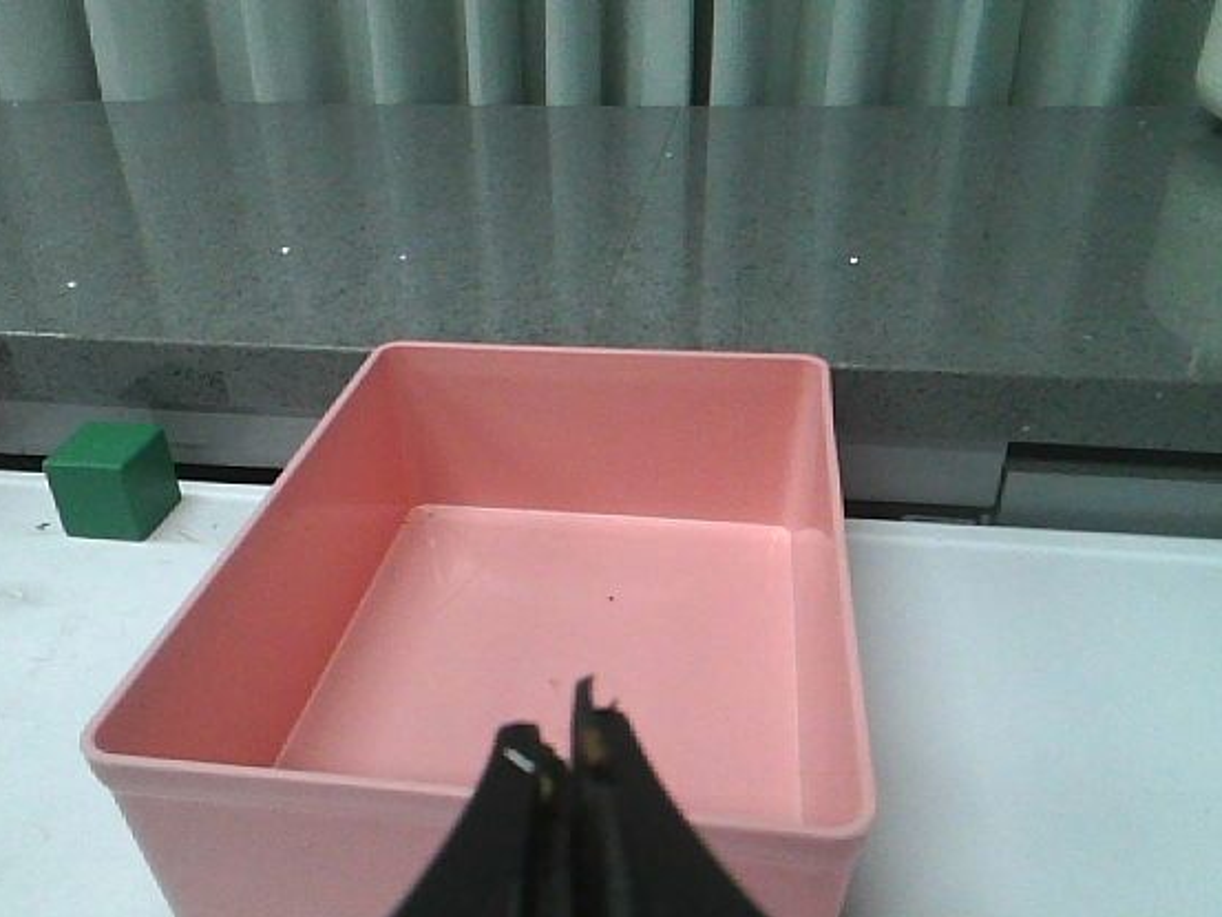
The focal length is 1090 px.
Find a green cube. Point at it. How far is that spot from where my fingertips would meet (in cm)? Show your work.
Where the fingertips would meet: at (573, 803), depth ≈ 11.7 cm
Green cube: at (113, 480), depth ≈ 59.9 cm
Forward = object depth - fingertip depth = 59.9 - 11.7 = 48.2 cm
Right of the fingertips ≈ -23.9 cm
Down from the fingertips ≈ -4.5 cm
Total distance = √(forward² + right² + down²) = √(48.2² + (-23.9)² + (-4.5)²) = 54.0 cm
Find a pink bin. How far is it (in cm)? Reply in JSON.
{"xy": [500, 524], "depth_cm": 61.2}
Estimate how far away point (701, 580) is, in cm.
56.3
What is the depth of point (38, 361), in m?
0.65
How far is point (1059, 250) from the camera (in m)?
0.71
